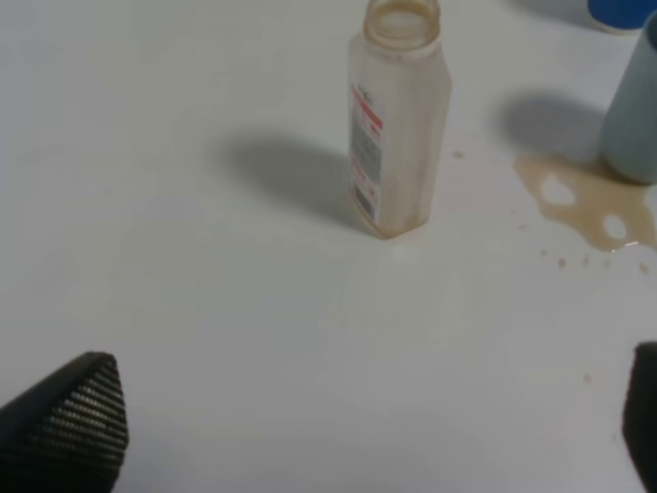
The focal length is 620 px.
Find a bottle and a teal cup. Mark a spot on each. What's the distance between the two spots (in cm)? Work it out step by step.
Bottle: pixel (397, 114), depth ≈ 30.9 cm
Teal cup: pixel (632, 114), depth ≈ 38.1 cm
Difference in the image plane ≈ 15.1 cm
Depth difference = 38.1 - 30.9 = 7.2 cm
Distance = √(difference in the image plane² + depth difference²) = √(15.1² + 7.2²) = 16.7 cm
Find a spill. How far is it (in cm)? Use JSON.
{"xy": [589, 201], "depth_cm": 40.4}
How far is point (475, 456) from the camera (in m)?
0.30
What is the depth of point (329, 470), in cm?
30.0
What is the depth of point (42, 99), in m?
0.48
